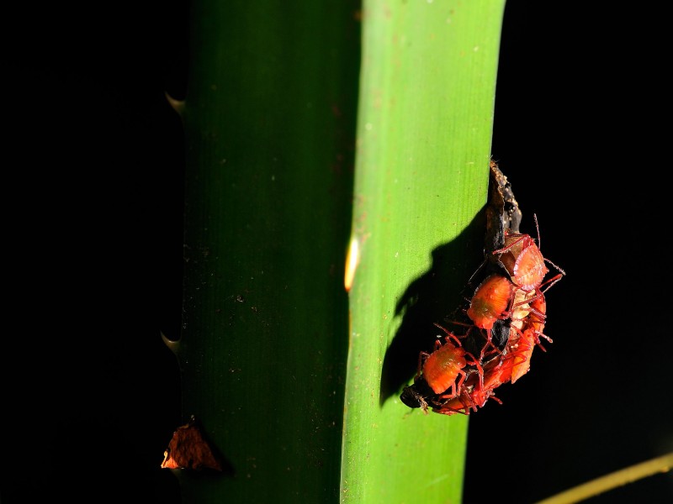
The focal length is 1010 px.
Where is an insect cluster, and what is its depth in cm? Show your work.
Pixel: (490, 317)
Opposite edges: (453, 413), (511, 186)
Apparent size = √((511 - 453)² + (413 - 186)²) = 234 px
Real size ≈ 4.1 cm
Depth = focal length × real size / apparent size = 1010 × 4.1 / 234 = 17.7 cm
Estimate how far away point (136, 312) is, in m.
0.19
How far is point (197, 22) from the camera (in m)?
0.16
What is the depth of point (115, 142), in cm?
18.1
